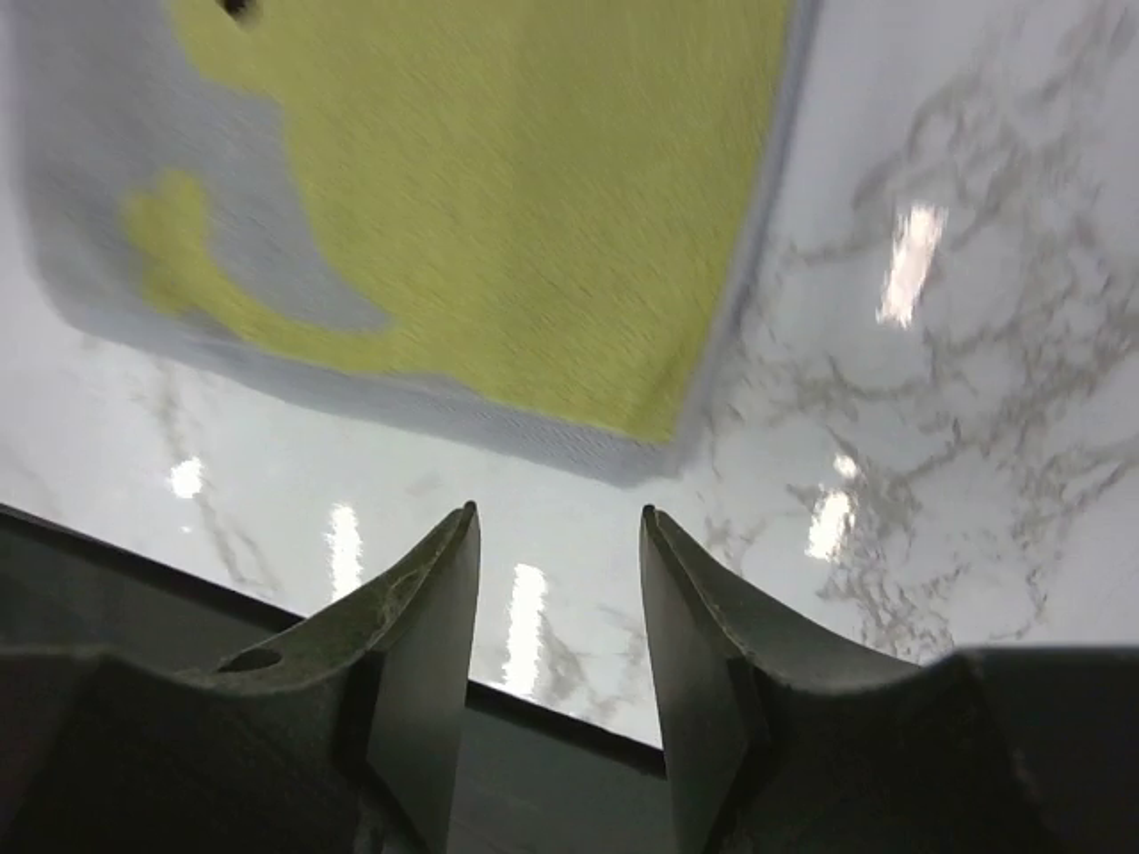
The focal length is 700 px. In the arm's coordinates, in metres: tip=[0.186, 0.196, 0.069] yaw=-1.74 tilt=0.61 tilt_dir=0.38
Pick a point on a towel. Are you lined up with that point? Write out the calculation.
Towel: pixel (484, 212)
Going straight down, the gripper lands at: (631, 430)
Gap right in the picture ≈ -0.042 m
Gap up in the picture ≈ 0.061 m
Picture right, in the arm's axes = (cos(yaw), sin(yaw)) = (cos(-1.74), sin(-1.74)) = (-0.168, -0.986)
Picture up, in the arm's axes = (-sin(yaw), cos(yaw)) = (0.986, -0.168)
Move = gap right × picture right + gap up × picture up = -0.042 × (-0.168, -0.986) + 0.061 × (0.986, -0.168) = (0.067, 0.031) m
Goal = tip + move = (0.186, 0.196) + (0.067, 0.031) = (0.253, 0.227) m
Length of the move = √(0.067² + 0.031²) = 0.074 m
Lined up (within 0.02 m)? 0.074 ≥ 0.02, so no
